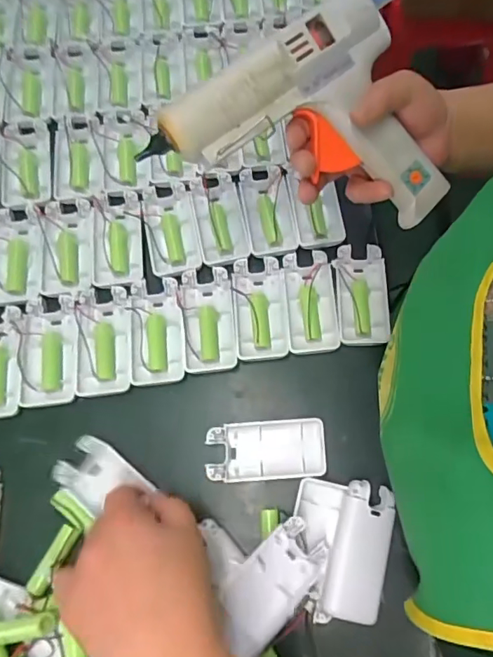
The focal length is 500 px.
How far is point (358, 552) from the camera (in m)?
0.370
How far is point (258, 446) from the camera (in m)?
0.405
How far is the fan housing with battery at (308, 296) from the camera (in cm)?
45.7
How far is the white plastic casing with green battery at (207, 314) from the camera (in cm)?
45.0
